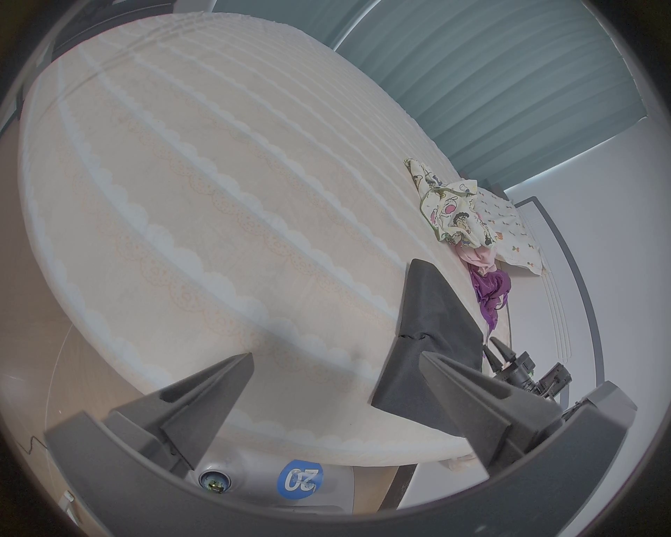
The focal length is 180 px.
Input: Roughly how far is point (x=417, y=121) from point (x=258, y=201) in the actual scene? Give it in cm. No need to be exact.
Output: 158
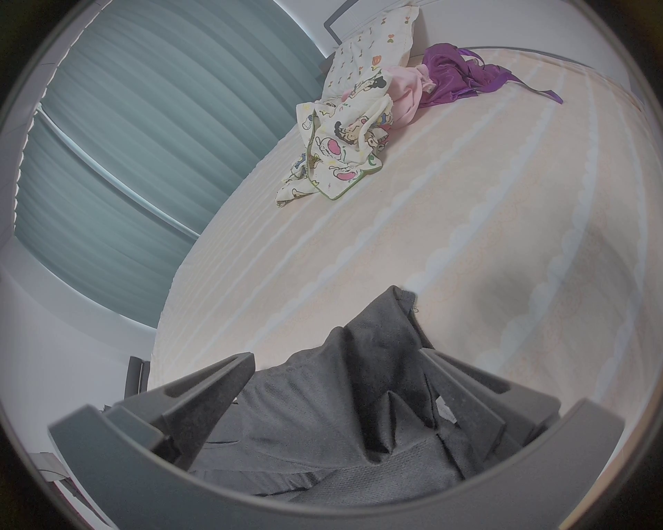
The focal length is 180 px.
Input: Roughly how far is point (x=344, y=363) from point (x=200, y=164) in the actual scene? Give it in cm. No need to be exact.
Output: 160
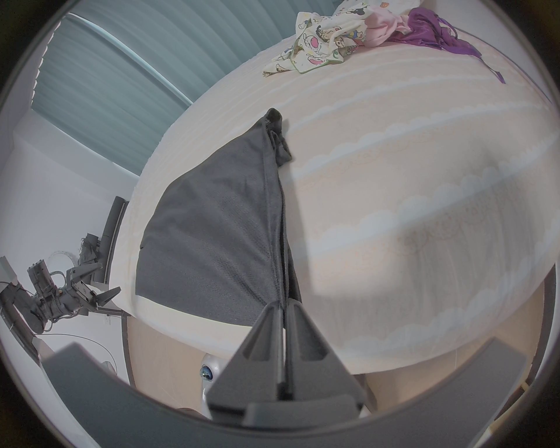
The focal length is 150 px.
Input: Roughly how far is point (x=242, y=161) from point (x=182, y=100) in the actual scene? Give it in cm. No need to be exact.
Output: 177
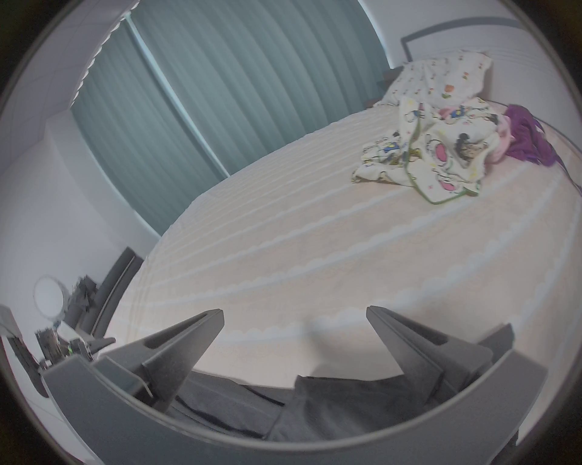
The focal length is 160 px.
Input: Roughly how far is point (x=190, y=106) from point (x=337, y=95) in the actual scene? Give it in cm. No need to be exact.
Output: 127
